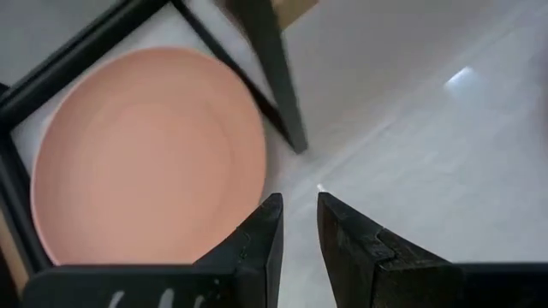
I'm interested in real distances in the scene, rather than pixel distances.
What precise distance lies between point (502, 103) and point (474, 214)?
0.095m

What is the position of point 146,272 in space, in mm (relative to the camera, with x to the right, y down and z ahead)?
(-16, 14, 34)

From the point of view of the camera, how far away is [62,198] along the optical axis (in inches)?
10.25

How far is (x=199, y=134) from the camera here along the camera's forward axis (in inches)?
10.27

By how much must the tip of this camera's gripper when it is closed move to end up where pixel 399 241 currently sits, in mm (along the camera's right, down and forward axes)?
(19, 1, -45)

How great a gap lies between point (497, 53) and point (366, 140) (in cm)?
13.6

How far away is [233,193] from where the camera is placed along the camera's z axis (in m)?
0.235

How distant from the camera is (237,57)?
27.9cm

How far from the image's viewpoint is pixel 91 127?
10.88 inches

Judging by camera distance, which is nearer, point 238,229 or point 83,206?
point 238,229

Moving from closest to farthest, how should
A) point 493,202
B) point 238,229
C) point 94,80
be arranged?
point 238,229, point 493,202, point 94,80

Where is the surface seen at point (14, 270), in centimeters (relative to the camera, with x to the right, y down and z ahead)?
(-24.0, 10.6, 25.3)

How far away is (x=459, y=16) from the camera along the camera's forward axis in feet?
0.818

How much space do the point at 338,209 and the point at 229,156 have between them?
0.570 ft

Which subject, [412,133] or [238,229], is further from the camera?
[412,133]

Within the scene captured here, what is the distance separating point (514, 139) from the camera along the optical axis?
216mm

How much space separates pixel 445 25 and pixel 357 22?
78mm

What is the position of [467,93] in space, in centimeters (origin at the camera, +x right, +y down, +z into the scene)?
(16.1, -5.3, 23.2)

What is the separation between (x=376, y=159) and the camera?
0.763 feet

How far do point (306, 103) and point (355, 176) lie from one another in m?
0.080

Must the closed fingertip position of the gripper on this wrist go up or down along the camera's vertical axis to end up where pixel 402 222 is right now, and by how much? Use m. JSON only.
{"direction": "down", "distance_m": 0.034}

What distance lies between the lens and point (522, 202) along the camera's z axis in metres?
0.205

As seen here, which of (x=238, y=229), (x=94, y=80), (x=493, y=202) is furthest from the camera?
(x=94, y=80)

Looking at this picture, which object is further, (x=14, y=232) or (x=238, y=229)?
(x=14, y=232)

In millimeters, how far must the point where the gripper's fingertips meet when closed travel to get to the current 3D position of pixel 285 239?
130

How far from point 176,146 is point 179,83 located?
63 mm

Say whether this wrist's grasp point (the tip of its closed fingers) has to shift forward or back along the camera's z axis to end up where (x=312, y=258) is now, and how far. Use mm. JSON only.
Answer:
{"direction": "forward", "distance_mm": 112}
